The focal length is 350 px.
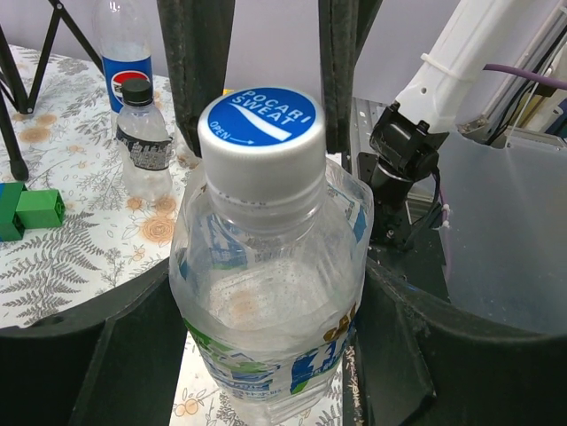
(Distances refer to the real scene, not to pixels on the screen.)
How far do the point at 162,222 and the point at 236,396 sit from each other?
0.346m

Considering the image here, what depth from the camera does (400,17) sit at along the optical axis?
621 millimetres

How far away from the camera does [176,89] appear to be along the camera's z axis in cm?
7.6

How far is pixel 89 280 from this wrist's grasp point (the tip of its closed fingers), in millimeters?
305

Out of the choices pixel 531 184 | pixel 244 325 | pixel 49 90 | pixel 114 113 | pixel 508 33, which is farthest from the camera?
pixel 531 184

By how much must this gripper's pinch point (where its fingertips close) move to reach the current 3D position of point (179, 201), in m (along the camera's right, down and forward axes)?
(-0.130, -0.037, 0.321)

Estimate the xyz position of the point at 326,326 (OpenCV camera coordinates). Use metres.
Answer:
(0.014, 0.030, 0.095)

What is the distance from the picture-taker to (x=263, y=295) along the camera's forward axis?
9.0 centimetres

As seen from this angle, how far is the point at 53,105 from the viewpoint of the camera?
0.566 meters

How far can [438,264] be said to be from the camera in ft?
1.545

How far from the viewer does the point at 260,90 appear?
0.083 m

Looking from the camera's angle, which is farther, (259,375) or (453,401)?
(259,375)

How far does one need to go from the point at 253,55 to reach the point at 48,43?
0.348 m

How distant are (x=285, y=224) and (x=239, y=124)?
26 millimetres

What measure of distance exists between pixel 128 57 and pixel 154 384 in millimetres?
426

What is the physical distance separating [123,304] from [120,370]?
0.016 m

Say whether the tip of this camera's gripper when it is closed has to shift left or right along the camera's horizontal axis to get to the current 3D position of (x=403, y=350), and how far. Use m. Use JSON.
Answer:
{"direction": "right", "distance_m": 0.032}

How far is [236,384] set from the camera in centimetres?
11.6

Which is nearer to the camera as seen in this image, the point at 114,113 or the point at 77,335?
the point at 77,335

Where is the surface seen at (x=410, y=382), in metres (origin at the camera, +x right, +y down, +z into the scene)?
(0.031, 0.038, 0.080)

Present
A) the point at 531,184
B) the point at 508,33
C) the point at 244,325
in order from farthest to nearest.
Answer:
the point at 531,184
the point at 508,33
the point at 244,325

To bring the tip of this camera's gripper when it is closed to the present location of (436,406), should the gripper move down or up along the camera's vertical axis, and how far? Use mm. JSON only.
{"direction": "down", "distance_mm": 20}

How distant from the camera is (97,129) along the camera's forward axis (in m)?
0.544

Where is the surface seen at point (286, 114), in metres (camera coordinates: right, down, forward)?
(0.002, -0.022, 0.076)

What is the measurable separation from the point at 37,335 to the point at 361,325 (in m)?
0.098

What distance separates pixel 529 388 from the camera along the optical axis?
1.87 inches

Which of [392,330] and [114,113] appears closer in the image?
[392,330]
